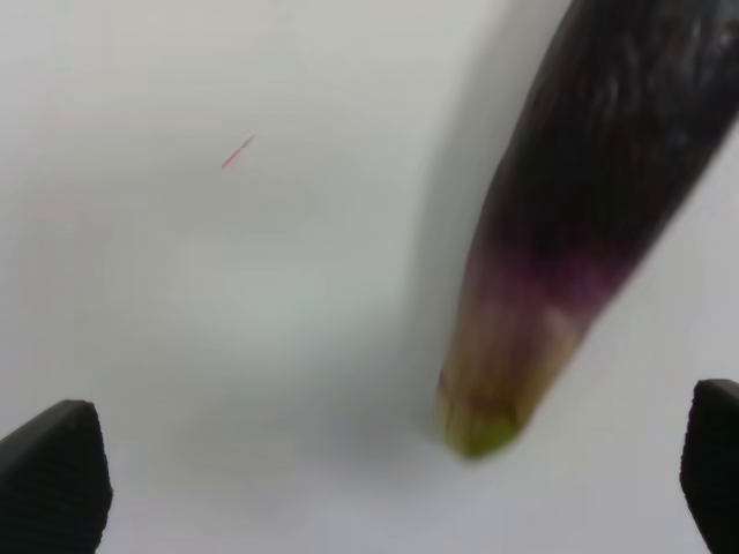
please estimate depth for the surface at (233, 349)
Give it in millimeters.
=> 202 millimeters
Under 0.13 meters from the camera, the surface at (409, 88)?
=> No
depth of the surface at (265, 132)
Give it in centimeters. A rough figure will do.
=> 18 centimeters
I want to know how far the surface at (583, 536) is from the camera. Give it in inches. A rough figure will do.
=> 8 inches
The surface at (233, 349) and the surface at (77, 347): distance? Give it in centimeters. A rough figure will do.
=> 5 centimeters
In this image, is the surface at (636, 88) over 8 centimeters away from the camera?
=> Yes
